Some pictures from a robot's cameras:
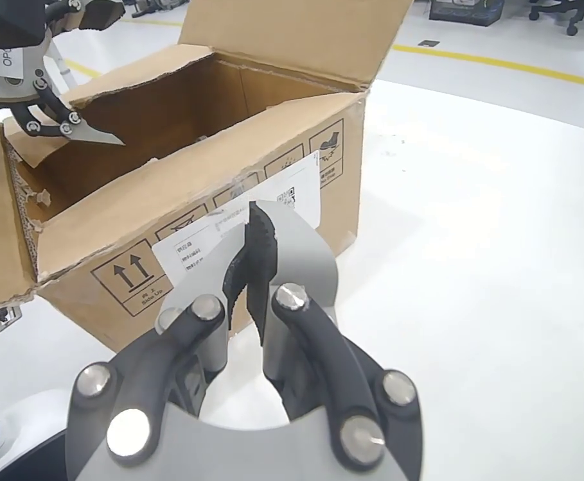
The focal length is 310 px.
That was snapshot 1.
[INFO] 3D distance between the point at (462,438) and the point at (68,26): 44 cm.
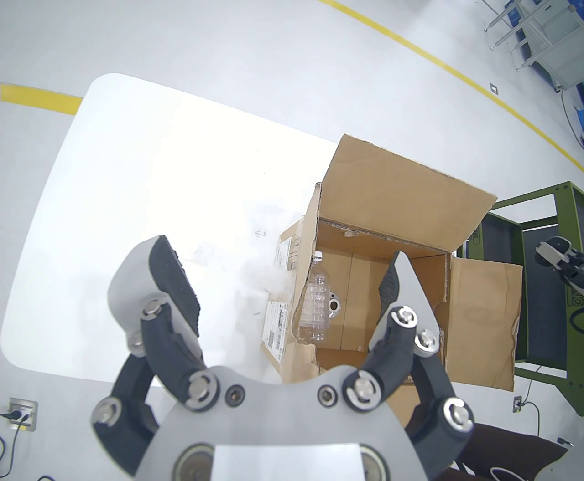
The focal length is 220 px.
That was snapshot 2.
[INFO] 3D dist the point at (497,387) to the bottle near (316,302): 35 cm.
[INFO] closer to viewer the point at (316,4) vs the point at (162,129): The point at (162,129).
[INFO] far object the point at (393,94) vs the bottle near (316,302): The point at (393,94).
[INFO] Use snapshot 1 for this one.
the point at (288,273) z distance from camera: 10 cm.
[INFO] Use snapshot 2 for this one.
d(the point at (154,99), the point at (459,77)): 266 cm.
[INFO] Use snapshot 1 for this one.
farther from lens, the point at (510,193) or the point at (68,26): The point at (510,193).
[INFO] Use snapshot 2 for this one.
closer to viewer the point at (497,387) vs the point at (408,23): The point at (497,387).
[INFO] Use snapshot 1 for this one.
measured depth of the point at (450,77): 180 cm.
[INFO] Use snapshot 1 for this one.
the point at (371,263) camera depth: 32 cm.
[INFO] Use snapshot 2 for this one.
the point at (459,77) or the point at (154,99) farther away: The point at (459,77).
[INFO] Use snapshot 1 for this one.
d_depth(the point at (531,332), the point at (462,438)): 4 cm.
